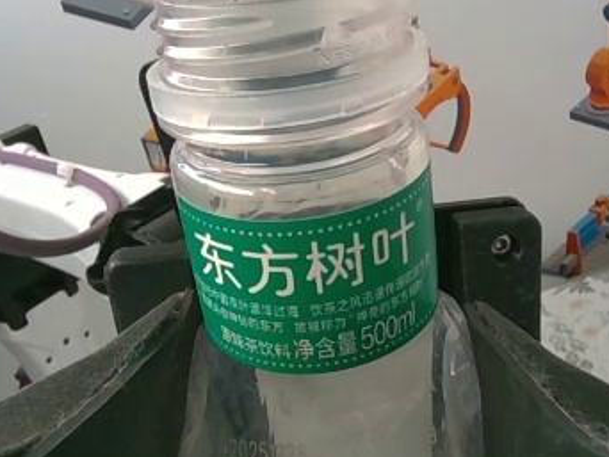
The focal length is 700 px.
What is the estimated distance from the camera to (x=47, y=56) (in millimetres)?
762

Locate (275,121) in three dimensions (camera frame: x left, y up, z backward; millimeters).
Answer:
(4, 14, -94)

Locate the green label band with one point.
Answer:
(308,269)

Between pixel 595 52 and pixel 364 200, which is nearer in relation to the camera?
pixel 364 200

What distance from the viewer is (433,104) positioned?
2.860 ft

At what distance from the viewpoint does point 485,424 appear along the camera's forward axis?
0.386 ft

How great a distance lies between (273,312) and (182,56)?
4.1 cm

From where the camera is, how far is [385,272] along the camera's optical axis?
0.108 m

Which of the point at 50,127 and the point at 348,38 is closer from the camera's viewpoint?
the point at 348,38

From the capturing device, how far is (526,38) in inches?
33.72

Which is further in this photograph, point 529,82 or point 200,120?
point 529,82

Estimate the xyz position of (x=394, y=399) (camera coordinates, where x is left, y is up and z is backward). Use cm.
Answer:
(-1.5, -2.8, -11.5)

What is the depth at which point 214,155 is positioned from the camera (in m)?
0.101

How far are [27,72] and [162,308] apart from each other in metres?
0.711

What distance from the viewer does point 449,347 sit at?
125mm

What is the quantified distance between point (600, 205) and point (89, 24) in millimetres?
726

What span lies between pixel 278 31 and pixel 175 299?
68 mm

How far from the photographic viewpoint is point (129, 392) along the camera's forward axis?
0.315ft
